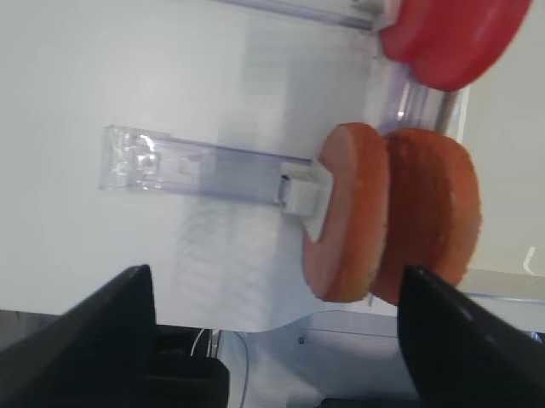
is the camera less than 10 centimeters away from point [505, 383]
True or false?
true

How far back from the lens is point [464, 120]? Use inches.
10.7 inches

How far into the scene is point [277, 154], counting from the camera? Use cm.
26.6 centimeters

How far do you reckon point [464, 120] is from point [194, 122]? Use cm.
17.3 centimeters

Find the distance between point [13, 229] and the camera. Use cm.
26.4 centimeters

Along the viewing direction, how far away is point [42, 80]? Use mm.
244 millimeters

